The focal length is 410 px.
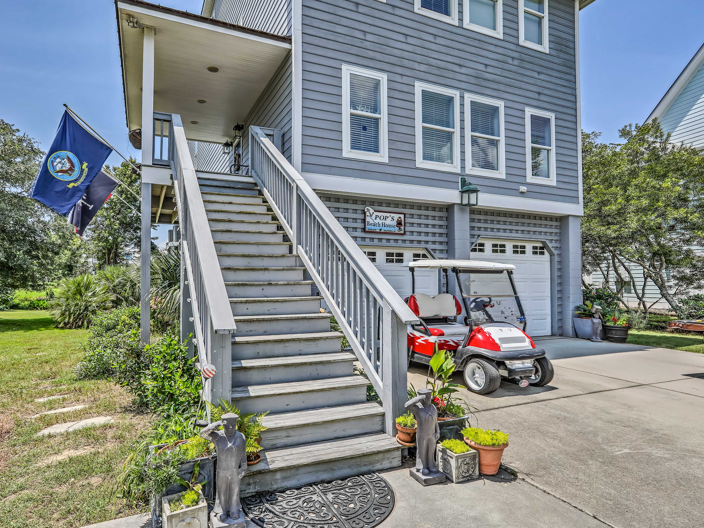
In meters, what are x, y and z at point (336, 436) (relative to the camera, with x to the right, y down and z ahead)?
(-0.12, 1.36, 3.27)

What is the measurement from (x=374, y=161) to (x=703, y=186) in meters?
10.0

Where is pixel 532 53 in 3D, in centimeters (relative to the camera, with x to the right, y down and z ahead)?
(397, -464, 920)

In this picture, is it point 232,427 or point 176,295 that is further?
point 176,295

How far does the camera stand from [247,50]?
6.97 metres

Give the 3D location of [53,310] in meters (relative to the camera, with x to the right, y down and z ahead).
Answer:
(-9.07, 1.42, 12.44)

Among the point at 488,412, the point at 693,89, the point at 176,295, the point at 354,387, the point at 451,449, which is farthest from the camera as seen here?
the point at 693,89

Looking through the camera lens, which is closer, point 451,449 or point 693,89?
point 451,449

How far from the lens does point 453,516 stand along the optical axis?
2.55 meters

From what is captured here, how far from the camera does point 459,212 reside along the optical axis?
27.5 ft

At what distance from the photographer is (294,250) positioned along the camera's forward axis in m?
5.09

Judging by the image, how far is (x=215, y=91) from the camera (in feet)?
28.4

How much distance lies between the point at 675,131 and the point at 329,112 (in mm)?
13982

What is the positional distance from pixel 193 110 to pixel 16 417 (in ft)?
25.2

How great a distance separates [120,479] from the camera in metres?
2.61

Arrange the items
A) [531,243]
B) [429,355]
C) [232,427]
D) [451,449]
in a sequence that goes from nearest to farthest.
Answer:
[232,427] → [451,449] → [429,355] → [531,243]

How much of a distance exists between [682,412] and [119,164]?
26078mm

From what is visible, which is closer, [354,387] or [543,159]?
[354,387]

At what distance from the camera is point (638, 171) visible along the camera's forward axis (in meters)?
12.2

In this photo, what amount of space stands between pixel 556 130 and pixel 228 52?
7.21 metres

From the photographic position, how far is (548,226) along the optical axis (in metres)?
9.81

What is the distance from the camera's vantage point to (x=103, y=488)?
277 centimetres

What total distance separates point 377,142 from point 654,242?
9.00 metres
